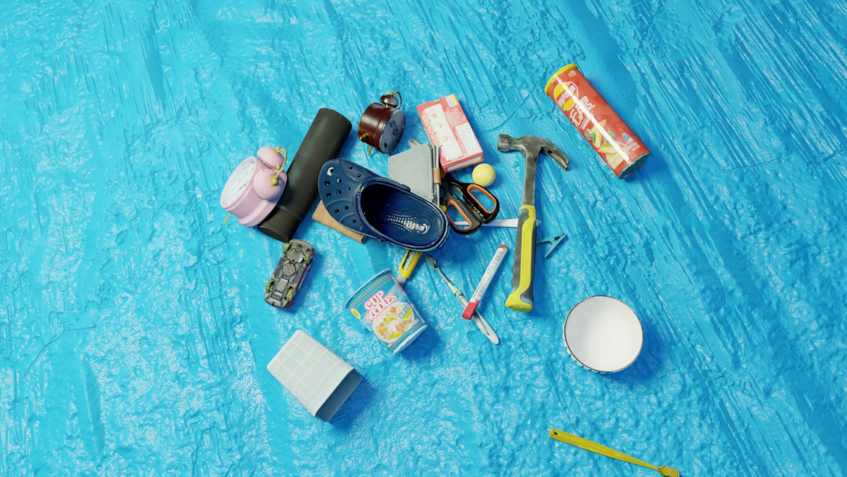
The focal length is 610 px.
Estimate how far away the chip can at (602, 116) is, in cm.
106.1
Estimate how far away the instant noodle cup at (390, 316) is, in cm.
95.8
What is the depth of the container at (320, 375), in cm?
93.1
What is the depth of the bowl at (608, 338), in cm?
93.2
